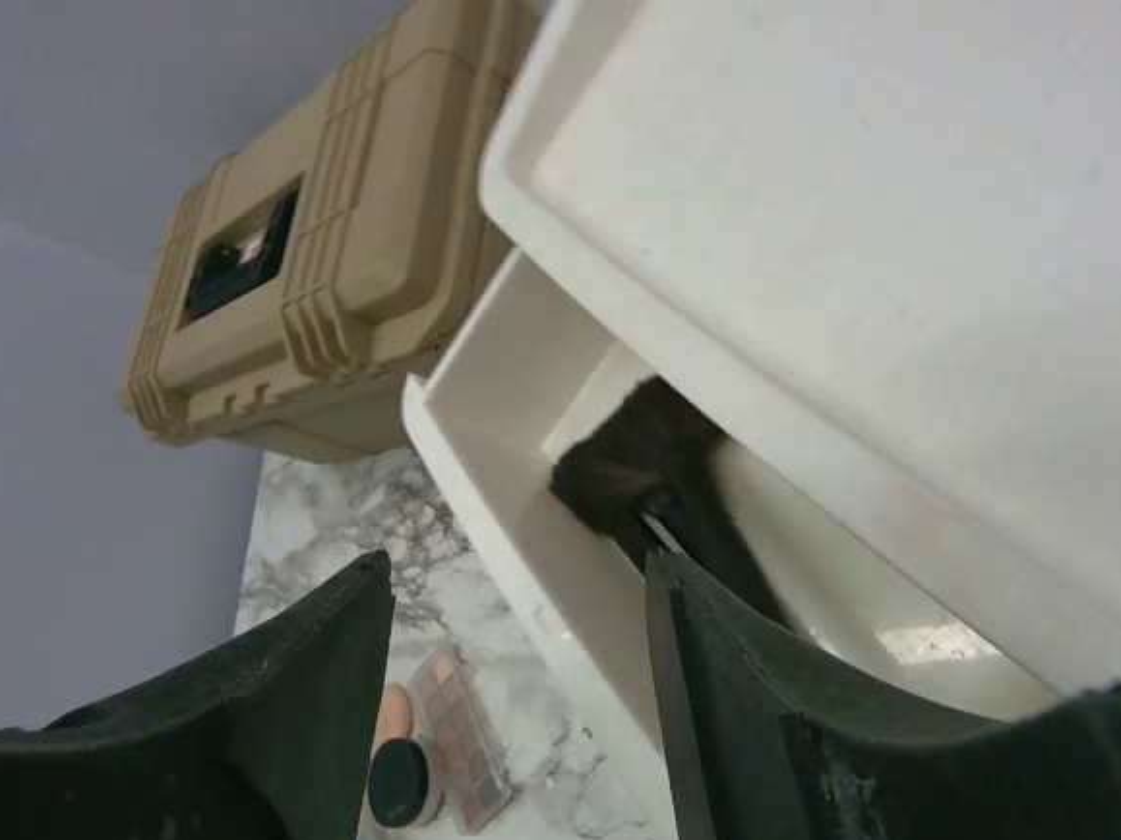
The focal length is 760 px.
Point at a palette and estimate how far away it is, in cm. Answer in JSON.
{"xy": [479, 792], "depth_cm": 52.7}
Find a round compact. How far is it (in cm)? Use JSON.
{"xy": [405, 773], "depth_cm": 54.9}
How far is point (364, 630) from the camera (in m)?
0.128
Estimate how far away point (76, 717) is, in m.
0.076
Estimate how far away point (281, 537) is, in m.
0.829
